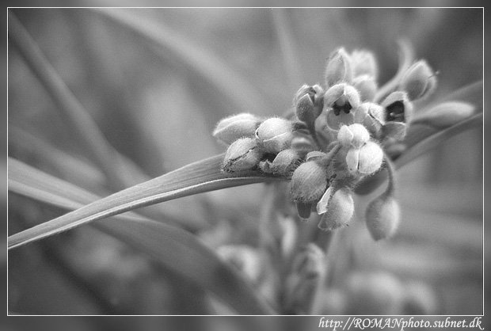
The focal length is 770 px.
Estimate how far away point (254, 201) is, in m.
0.347
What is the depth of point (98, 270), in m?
0.312
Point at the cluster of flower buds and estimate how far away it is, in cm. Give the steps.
Location: (333, 139)
Opposite edges: (226, 171), (435, 82)
Span in the image = √((435 − 226)² + (171 − 82)²) = 227 px
Physical span ≈ 6.7 cm
Depth = focal length × physical span / span in the image = 770 × 6.7 / 227 = 22.7 cm
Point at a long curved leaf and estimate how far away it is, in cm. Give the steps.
Location: (143, 195)
Opposite edges: (8, 241), (272, 179)
Span in the image = √((272 − 8)² + (241 − 179)²) = 271 px
Physical span ≈ 7.8 cm
Depth = focal length × physical span / span in the image = 770 × 7.8 / 271 = 22.2 cm
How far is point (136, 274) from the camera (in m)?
0.313
